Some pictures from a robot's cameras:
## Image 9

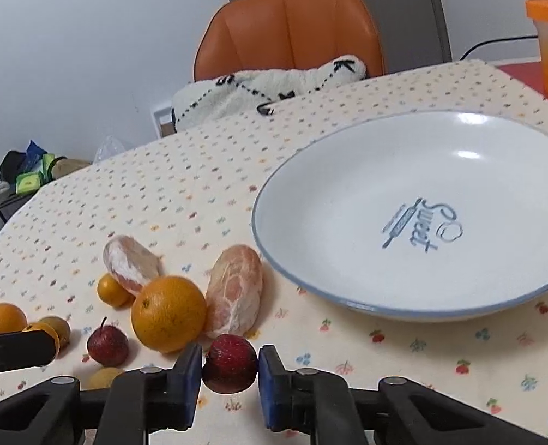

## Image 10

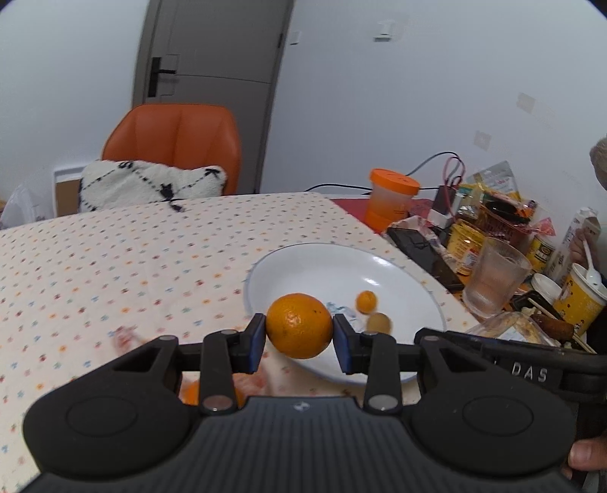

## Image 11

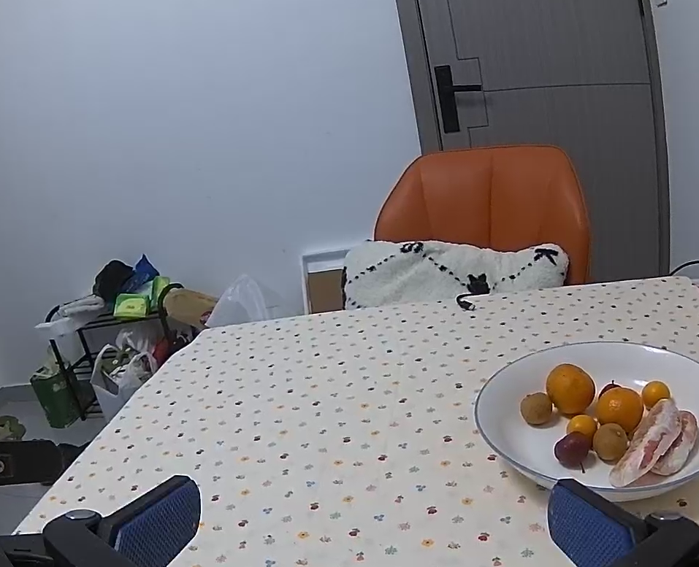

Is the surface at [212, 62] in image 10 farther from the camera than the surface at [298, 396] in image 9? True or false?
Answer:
True.
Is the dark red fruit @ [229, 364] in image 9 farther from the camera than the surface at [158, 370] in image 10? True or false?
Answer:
True.
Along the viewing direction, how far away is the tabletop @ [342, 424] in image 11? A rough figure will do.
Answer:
Approx. 486 millimeters.
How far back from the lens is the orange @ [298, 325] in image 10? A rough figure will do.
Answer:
Approx. 137 millimeters.
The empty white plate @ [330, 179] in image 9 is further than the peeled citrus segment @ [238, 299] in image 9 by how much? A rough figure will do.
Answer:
Approx. 77 millimeters.
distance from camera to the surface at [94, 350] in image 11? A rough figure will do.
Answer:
Approx. 2182 millimeters.
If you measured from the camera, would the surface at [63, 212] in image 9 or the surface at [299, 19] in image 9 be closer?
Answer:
The surface at [63, 212] in image 9.
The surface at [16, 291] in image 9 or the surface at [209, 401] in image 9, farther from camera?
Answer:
The surface at [16, 291] in image 9.
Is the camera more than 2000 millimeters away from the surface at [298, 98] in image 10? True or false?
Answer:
False.
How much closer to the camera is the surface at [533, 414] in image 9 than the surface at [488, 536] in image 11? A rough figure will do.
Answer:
188 millimeters.
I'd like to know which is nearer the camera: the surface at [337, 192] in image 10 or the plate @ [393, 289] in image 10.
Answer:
The plate @ [393, 289] in image 10.
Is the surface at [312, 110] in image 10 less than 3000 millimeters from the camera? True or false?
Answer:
True.
